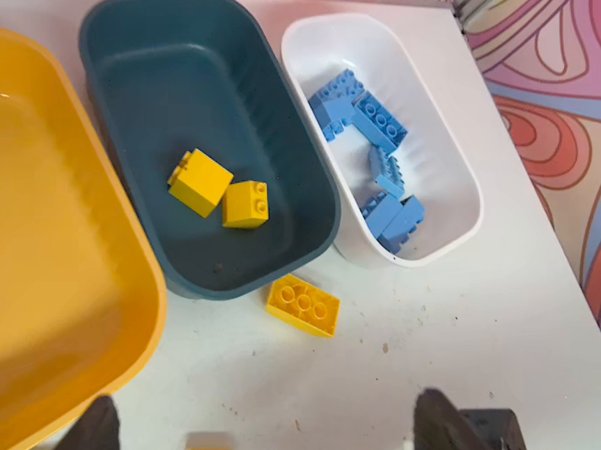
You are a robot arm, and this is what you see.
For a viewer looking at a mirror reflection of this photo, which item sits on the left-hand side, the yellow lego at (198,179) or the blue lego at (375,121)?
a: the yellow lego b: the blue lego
b
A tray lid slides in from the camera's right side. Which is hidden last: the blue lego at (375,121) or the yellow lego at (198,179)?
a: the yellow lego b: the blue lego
a
